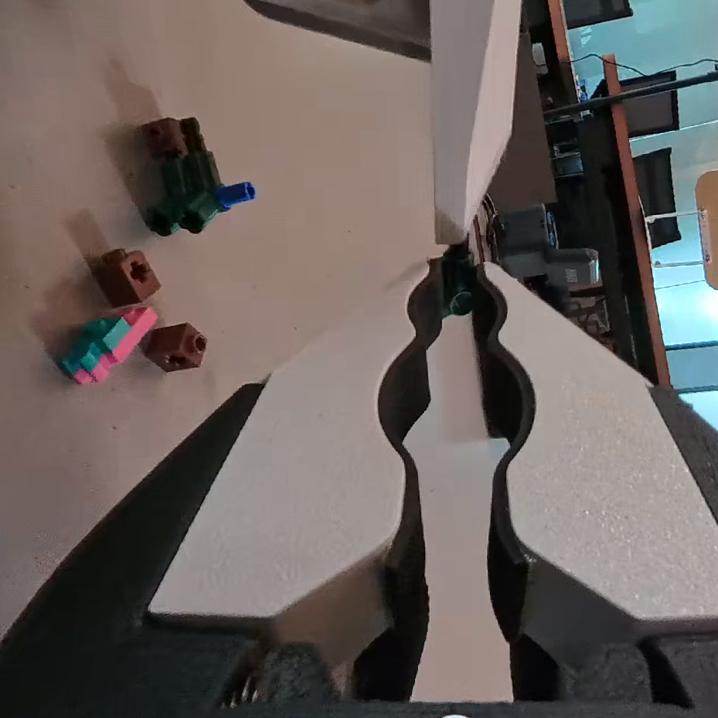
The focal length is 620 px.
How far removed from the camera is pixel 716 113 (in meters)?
3.281

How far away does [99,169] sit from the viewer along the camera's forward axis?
0.502 ft

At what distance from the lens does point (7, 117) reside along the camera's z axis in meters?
0.134

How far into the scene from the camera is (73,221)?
0.477 ft

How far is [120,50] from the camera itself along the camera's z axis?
165mm

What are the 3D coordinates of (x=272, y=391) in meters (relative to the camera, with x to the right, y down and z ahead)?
(-0.012, 0.004, 0.099)

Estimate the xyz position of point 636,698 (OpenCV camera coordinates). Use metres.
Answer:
(0.026, 0.031, 0.055)

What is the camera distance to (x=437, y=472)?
1.103 ft

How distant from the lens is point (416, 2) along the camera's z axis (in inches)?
4.07

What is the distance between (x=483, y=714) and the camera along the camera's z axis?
53mm

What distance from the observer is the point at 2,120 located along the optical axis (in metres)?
0.133
